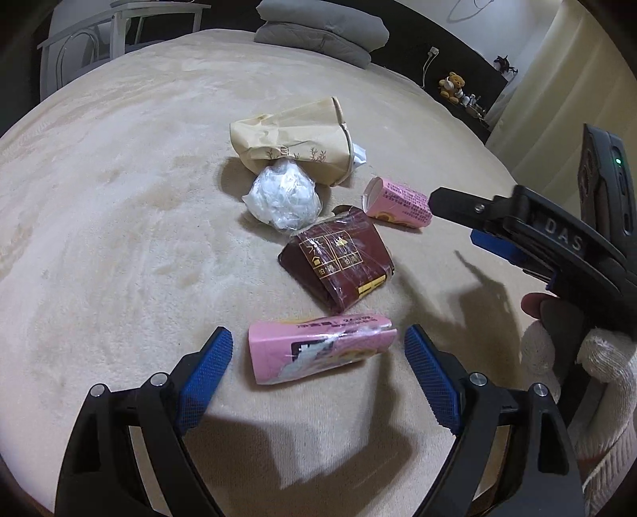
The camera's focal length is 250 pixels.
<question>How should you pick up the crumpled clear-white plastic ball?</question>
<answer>Close your jaws gently around its middle, since it is light and soft and may squash or slip.</answer>
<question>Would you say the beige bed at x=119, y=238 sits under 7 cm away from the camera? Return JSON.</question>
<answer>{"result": false}</answer>
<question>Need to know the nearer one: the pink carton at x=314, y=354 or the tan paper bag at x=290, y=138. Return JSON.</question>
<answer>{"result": "pink carton"}</answer>
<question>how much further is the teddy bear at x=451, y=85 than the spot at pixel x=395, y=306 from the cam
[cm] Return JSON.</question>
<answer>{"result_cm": 113.2}</answer>
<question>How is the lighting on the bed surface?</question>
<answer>The surface is lit well enough to see the objects clearly, with soft shadows cast by the grippers and items.</answer>
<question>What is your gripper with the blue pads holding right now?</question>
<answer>Nothing, its jaws are open</answer>
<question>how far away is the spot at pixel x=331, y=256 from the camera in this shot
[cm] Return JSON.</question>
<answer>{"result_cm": 13.3}</answer>
